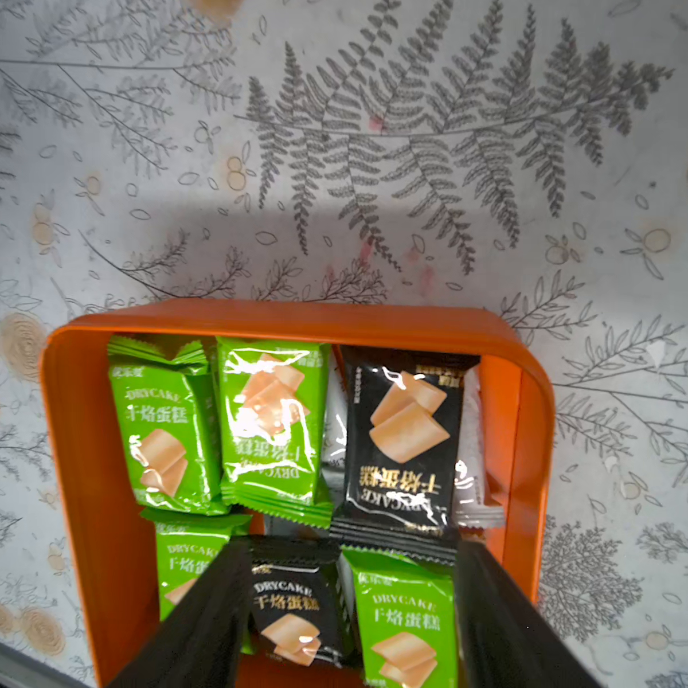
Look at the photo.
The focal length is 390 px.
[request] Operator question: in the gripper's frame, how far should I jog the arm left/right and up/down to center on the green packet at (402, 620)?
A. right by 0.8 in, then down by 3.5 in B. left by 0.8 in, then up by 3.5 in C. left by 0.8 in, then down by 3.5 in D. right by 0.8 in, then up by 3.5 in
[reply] A
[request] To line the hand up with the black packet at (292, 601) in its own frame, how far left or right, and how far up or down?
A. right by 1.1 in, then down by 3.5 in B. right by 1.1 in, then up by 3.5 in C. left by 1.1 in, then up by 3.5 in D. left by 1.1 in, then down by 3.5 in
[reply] D
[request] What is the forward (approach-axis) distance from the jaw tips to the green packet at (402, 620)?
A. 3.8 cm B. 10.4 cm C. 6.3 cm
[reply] A
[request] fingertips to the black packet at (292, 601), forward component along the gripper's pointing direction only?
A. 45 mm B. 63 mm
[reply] A
